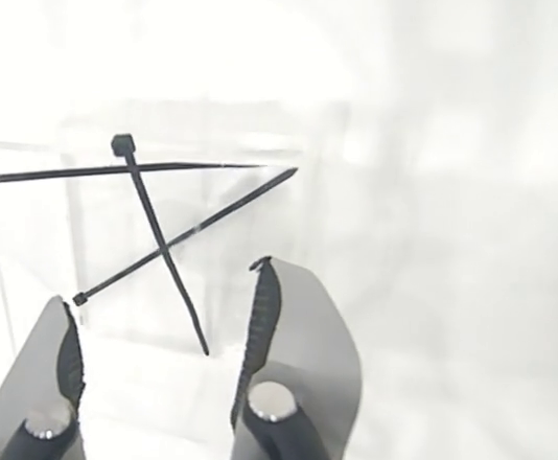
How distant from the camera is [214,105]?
149 millimetres

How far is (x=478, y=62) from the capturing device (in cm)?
13.9

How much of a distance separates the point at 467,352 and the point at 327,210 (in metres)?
0.065

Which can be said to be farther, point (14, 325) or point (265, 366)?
point (14, 325)

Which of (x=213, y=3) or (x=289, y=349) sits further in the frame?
(x=213, y=3)

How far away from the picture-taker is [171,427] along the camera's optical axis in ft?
0.644

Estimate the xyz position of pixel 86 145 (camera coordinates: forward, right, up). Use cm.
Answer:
(15.8, -6.5, 2.9)

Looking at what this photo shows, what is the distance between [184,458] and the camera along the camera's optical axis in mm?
202

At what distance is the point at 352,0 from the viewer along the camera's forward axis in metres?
0.137

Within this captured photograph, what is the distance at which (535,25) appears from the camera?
136 mm

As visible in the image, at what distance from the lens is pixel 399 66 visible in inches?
5.56

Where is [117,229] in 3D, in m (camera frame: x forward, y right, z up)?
(0.167, -0.058, 0.000)

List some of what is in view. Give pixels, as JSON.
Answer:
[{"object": "clear plate", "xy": [32, 230]}]

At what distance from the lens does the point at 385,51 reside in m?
0.140

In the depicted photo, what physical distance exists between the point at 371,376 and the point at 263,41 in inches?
4.49

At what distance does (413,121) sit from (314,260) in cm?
4.8

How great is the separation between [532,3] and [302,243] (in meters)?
0.077

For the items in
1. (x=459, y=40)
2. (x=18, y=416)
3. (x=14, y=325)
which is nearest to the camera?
(x=18, y=416)
